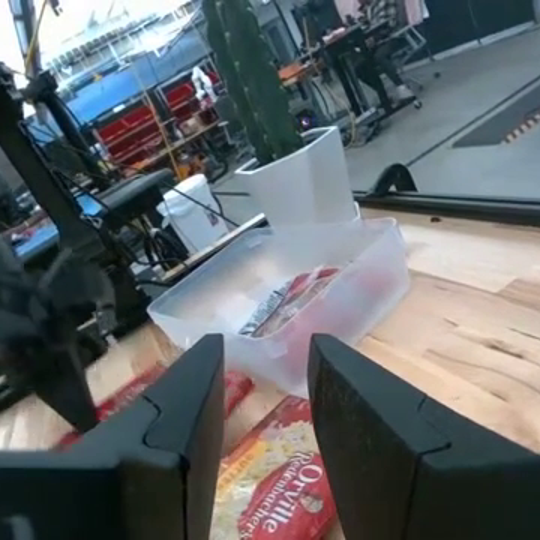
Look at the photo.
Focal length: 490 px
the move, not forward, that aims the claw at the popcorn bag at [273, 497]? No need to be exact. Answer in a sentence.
To face the popcorn bag at [273, 497] head-on, the hand should translate 0.02 m right and 0.17 m down.
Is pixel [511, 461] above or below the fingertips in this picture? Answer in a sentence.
In the picture, pixel [511, 461] is below the fingertips.
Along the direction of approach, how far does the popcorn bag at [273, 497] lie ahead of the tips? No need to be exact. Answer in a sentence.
The fingertips would come level with the popcorn bag at [273, 497] after a forward move of 0.13 m.
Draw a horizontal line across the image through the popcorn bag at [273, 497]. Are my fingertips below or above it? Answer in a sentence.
The fingertips appear above the popcorn bag at [273, 497] in the image.
